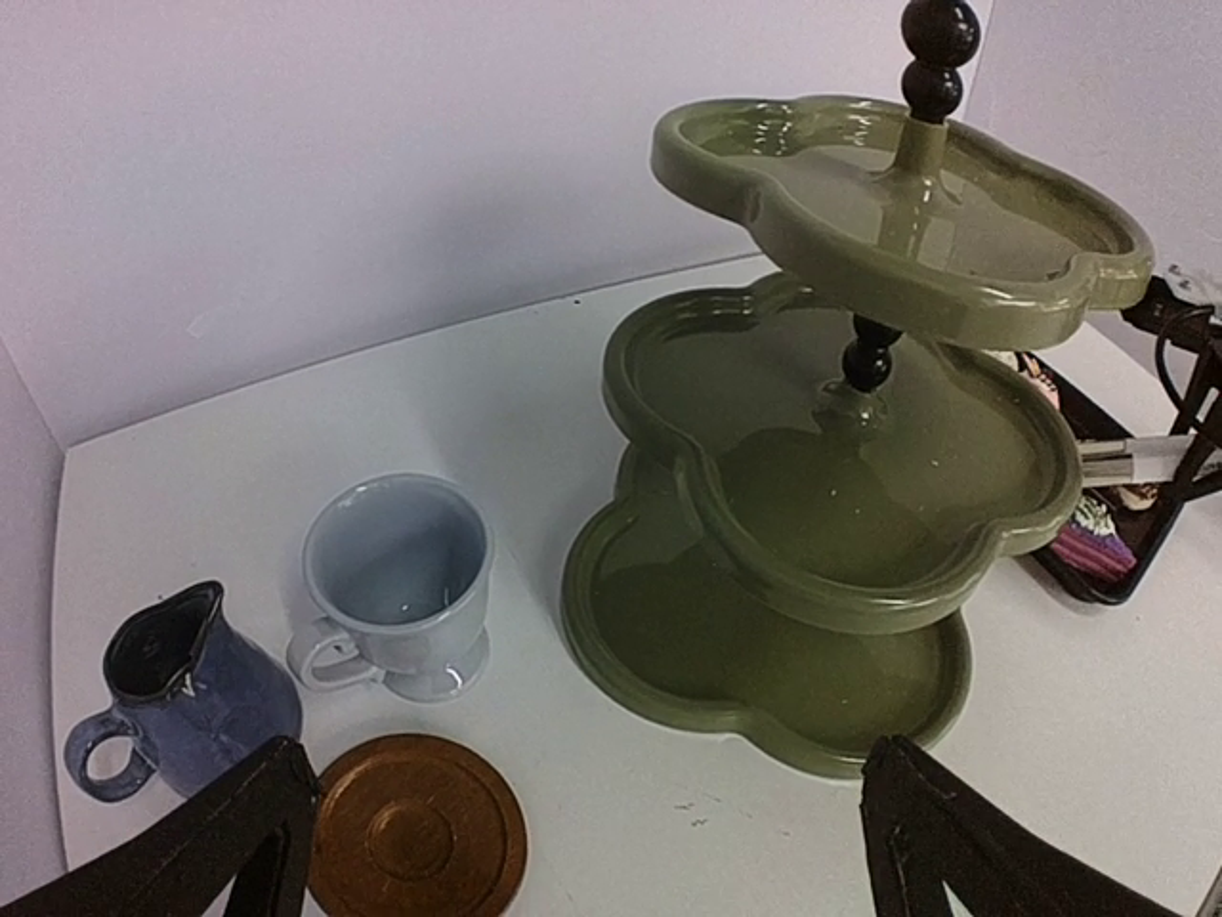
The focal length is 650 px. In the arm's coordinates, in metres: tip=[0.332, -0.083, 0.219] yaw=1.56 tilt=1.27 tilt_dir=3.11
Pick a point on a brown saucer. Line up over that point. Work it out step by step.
Brown saucer: pixel (422, 826)
Spot straight below the gripper: below the picture
Error right in the picture ≈ -0.068 m
Error up in the picture ≈ 0.040 m
Picture right, in the arm's axes = (cos(yaw), sin(yaw)) = (cos(1.56), sin(1.56)) = (0.011, 1.000)
Picture up, in the arm's axes = (-sin(yaw), cos(yaw)) = (-1.000, 0.011)
Move = error right * picture right + error up * picture up = -0.068 * (0.011, 1.000) + 0.040 * (-1.000, 0.011) = (-0.041, -0.068) m
New position = tip + move = (0.332, -0.083) + (-0.041, -0.068) = (0.291, -0.151) m
Distance to move = sqrt((-0.041)^2 + (-0.068)^2) = 0.079 m
Already lined up (within 0.02 m)? 0.079 >= 0.02, so no
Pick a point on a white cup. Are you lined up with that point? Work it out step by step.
White cup: pixel (396, 558)
Spot straight below the gripper: below the picture
Error right in the picture ≈ -0.092 m
Error up in the picture ≈ 0.165 m
Picture right, in the arm's axes = (cos(yaw), sin(yaw)) = (cos(1.56), sin(1.56)) = (0.011, 1.000)
Picture up, in the arm's axes = (-sin(yaw), cos(yaw)) = (-1.000, 0.011)
Move = error right * picture right + error up * picture up = -0.092 * (0.011, 1.000) + 0.165 * (-1.000, 0.011) = (-0.166, -0.090) m
New position = tip + move = (0.332, -0.083) + (-0.166, -0.090) = (0.166, -0.173) m
Distance to move = sqrt((-0.166)^2 + (-0.090)^2) = 0.189 m
Lined up (within 0.02 m)? 0.189 >= 0.02, so no
